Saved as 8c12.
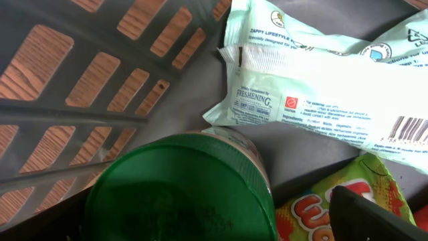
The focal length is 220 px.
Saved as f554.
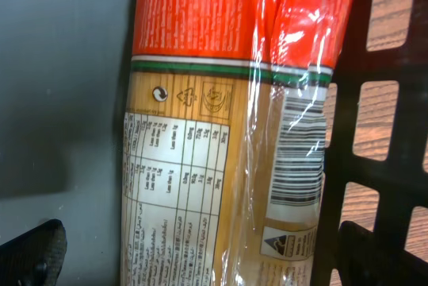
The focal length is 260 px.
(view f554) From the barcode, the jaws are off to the left as seen in the photo.
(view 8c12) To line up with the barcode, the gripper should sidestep right.
